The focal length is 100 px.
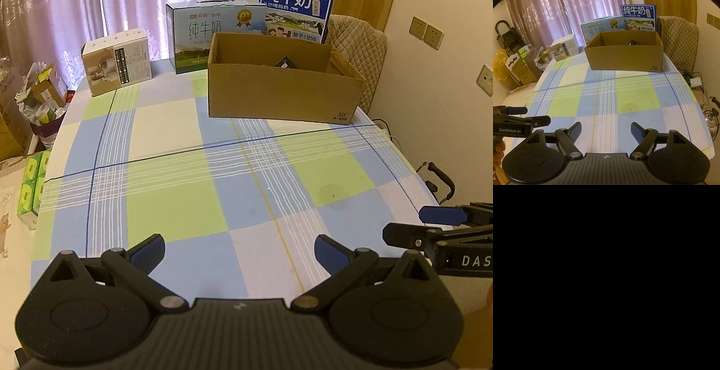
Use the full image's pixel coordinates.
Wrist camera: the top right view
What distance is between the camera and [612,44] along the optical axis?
591 mm

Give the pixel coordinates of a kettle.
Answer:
(709, 115)

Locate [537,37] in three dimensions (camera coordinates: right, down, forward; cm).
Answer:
(-117.5, -104.6, 131.0)

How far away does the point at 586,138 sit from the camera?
1.011ft

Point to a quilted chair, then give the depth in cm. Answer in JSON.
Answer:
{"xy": [679, 42], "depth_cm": 62.3}

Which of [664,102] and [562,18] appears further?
[562,18]

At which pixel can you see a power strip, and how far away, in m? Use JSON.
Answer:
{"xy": [695, 82], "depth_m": 0.638}

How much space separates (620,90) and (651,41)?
1.199 feet

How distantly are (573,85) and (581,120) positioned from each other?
0.20 meters

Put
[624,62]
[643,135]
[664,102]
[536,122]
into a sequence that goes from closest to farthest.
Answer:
[643,135] → [536,122] → [664,102] → [624,62]

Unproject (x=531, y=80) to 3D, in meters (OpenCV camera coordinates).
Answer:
(-0.978, -0.233, 1.113)

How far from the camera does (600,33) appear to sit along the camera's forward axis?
54.4 cm

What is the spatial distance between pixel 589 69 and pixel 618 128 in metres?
0.35

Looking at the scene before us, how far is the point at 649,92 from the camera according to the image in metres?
0.37

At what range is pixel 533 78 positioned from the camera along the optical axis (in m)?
1.10

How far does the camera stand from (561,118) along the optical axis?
14.80 inches

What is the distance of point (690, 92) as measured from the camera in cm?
32.7

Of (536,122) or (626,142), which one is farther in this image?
(626,142)

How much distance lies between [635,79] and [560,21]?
5.093ft

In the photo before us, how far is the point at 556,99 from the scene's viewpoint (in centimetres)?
44.5
